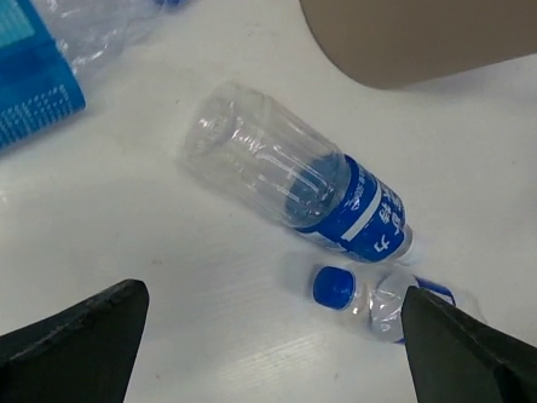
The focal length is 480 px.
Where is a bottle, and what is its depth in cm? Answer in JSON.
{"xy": [247, 147], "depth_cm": 27.8}
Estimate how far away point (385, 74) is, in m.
0.37
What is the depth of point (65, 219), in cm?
28.6
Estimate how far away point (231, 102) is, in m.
0.28
